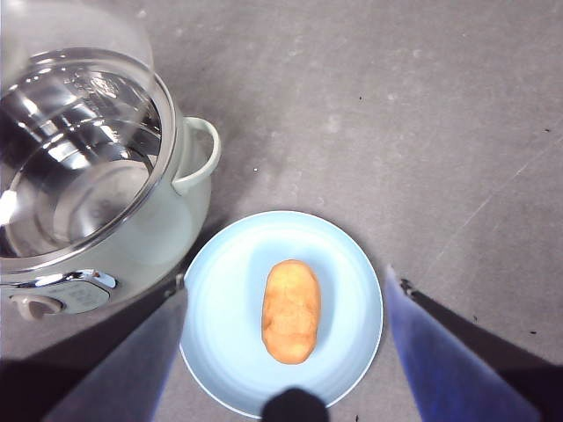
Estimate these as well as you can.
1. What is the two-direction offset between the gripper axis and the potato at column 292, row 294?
Shift 0.4cm to the right and 12.5cm down.
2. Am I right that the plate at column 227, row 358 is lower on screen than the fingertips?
Yes.
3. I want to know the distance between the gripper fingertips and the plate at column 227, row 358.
roughly 28.1cm
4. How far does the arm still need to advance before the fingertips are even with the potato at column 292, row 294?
Roughly 18.5cm ahead of the tips.
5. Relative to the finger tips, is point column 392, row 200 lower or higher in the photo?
Point column 392, row 200 is higher in the photo.
